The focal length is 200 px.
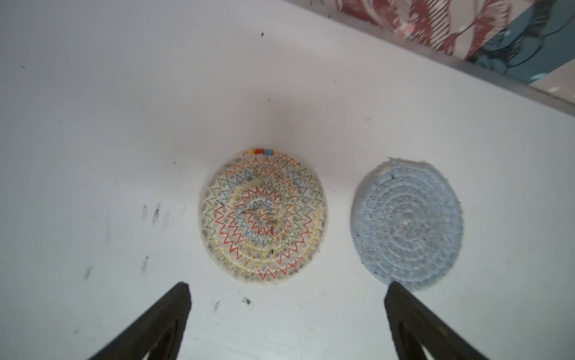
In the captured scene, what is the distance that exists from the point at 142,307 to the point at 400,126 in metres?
0.263

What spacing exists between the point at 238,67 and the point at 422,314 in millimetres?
200

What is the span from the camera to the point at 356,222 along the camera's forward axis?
175 millimetres

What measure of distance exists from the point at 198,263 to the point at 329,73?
195 millimetres

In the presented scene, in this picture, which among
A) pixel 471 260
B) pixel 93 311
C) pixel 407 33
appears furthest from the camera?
pixel 407 33

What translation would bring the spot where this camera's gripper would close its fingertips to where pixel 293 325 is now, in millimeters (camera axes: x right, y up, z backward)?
(6, -62, -69)

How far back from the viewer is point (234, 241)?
0.531 ft

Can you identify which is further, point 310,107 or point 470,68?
point 470,68

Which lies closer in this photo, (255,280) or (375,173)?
(255,280)

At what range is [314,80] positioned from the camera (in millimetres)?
192

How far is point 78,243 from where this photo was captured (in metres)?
0.152

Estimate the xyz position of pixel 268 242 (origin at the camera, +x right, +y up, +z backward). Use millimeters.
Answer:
(-15, -51, -165)

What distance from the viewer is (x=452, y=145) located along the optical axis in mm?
202

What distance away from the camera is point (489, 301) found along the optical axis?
0.187 m

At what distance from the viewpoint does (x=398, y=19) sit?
0.220m

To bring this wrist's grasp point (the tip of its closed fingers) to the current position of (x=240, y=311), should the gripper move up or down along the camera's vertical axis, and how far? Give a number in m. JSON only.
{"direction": "down", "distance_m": 0.050}

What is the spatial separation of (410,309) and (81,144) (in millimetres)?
237

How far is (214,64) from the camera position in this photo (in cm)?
18.1

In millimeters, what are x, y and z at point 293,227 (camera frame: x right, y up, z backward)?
(6, -40, -169)

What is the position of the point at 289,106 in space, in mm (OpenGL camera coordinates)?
(3, 58, -185)

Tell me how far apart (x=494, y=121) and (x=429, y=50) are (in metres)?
0.101

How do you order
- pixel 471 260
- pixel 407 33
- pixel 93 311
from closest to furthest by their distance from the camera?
pixel 93 311
pixel 471 260
pixel 407 33

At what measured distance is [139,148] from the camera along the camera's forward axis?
0.165 metres

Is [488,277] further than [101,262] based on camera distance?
Yes

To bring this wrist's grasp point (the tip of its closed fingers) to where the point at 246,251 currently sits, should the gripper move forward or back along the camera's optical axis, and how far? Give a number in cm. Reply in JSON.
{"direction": "forward", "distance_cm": 6.8}

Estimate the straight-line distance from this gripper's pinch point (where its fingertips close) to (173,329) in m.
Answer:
0.047
